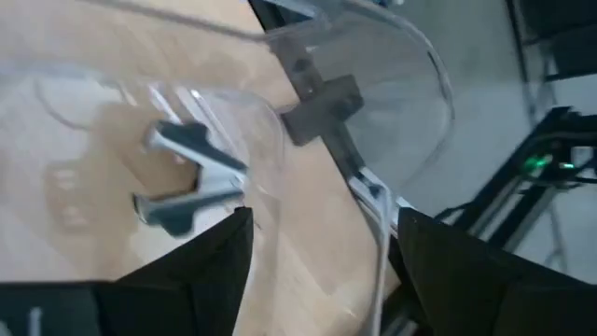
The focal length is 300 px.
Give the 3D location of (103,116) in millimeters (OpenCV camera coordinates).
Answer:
(-97, -27, 147)

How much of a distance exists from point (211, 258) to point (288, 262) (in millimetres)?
146

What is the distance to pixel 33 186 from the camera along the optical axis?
0.137m

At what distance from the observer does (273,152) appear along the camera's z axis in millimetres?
193

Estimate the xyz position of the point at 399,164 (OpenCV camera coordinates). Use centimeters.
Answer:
(8.1, -0.5, 24.9)

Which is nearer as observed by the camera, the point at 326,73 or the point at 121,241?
the point at 121,241

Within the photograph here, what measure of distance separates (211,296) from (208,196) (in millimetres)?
95

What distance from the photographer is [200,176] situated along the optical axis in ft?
0.525

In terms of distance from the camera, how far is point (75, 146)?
0.143 meters

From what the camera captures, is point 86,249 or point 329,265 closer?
point 86,249

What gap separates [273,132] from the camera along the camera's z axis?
19.2 cm

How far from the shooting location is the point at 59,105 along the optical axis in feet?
0.454

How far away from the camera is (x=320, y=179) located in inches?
8.37

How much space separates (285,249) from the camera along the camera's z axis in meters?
0.205

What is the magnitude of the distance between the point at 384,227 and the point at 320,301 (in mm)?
73

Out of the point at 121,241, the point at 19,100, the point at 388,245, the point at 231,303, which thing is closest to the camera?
the point at 231,303

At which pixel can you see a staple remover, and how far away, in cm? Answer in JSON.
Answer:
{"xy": [216, 175], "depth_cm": 16.3}

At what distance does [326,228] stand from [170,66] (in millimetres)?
144
